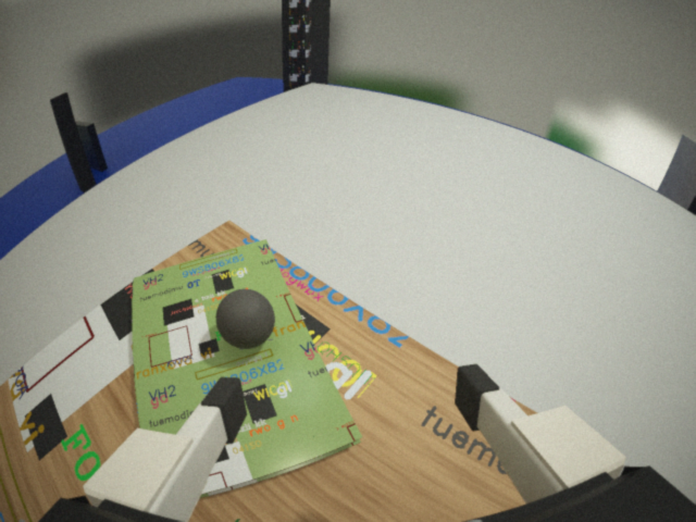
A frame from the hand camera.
Is the ball at (245,319) more than 10 inches from where the picture was taken?
No.
Camera-to-book at (269,372) range? (Unit: inches)
7.7 inches.
I'd like to know the distance between the ball at (245,319) and the spot at (264,484). (Unit: inches)
4.0 inches.
In this picture, how far from the camera is the spot at (30,390)? (Unit: inches)
6.3 inches.
If I'm looking through this camera, how far away is the spot at (177,390)? (Unit: inches)
7.0 inches.
Identify the one closer to the camera: the spot at (201,195) or the spot at (264,484).
The spot at (264,484).
